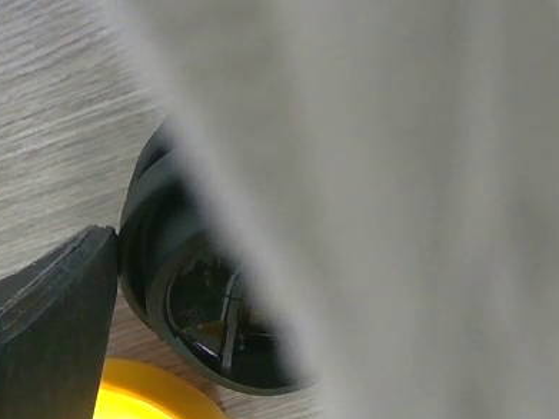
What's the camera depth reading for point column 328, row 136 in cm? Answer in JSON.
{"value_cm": 18.9}
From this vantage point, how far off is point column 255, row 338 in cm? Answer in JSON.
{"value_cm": 16.6}
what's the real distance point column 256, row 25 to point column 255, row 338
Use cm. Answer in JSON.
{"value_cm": 10.3}
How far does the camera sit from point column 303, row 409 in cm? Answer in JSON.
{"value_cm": 21.2}
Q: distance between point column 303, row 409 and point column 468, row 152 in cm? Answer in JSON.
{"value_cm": 11.1}
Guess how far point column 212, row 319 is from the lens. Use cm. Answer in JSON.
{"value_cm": 15.9}
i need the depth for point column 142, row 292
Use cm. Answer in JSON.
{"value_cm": 14.6}
